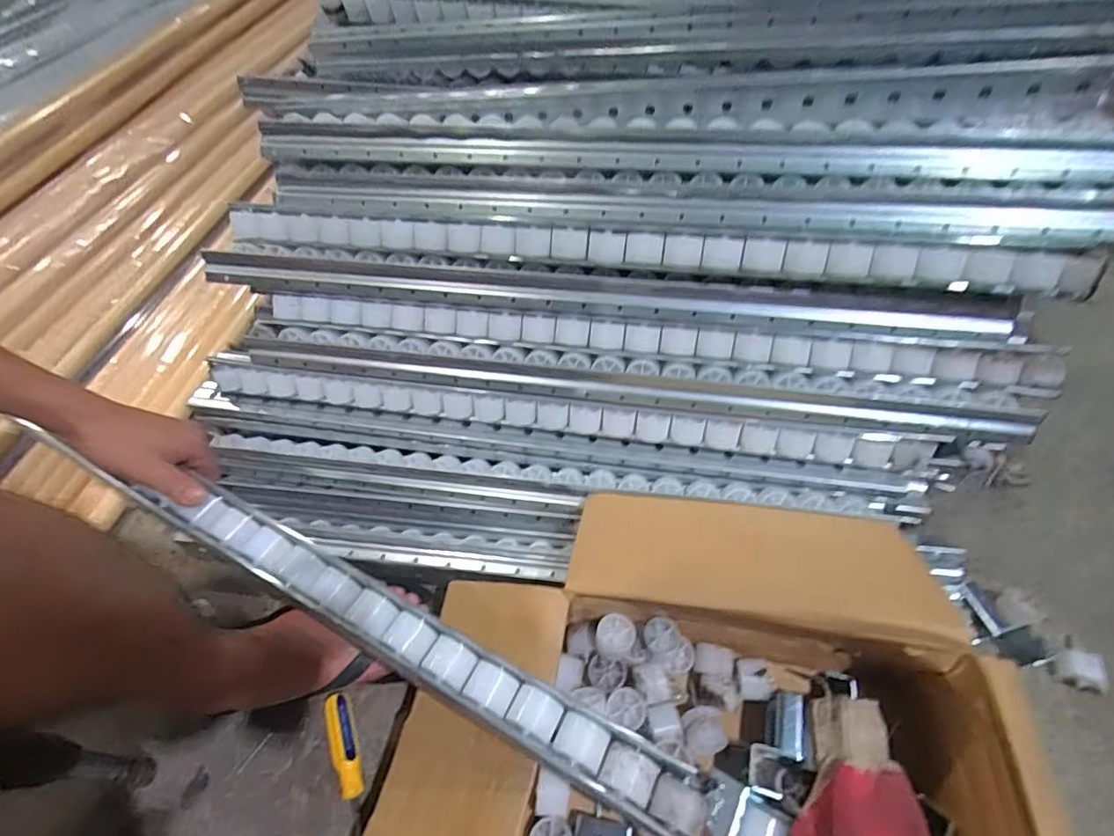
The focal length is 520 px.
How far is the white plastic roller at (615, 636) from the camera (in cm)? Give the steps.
Edge pixels: (615, 612), (615, 660)
Real span across the view ≈ 4.3 cm
Span in pixels = 660 − 612 = 48 px
Depth = focal length × real span / span in pixels = 520 × 4.3 / 48 = 46.6 cm
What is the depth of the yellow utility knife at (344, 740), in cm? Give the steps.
Edge pixels: (332, 693), (354, 801)
Real span across the view ≈ 9.9 cm
Span in pixels = √((354 − 332)² + (801 − 693)²) = 110 px
Depth = focal length × real span / span in pixels = 520 × 9.9 / 110 = 46.8 cm
